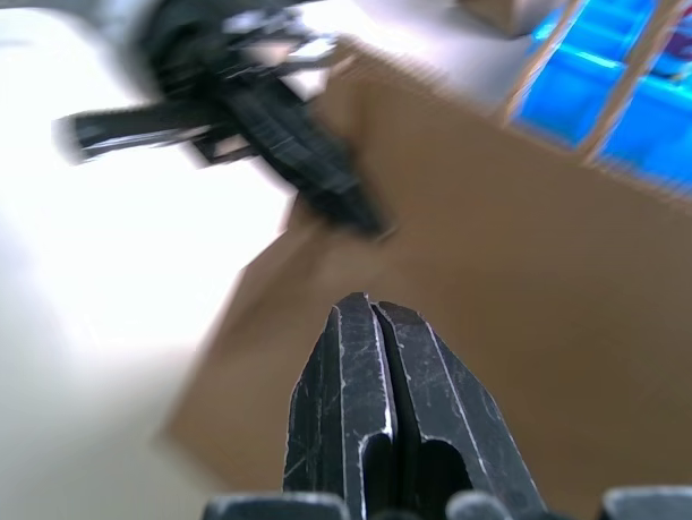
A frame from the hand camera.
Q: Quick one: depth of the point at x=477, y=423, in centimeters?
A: About 6.2 cm from the camera.
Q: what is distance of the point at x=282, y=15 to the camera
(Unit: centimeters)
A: It's 17.1 cm away.
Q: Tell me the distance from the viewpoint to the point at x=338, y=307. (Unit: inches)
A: Looks like 3.1 in.
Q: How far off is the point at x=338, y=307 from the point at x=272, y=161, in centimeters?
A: ~9.5 cm
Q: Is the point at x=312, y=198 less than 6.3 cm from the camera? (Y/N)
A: N
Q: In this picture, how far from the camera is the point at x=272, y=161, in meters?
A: I'd estimate 0.161 m.
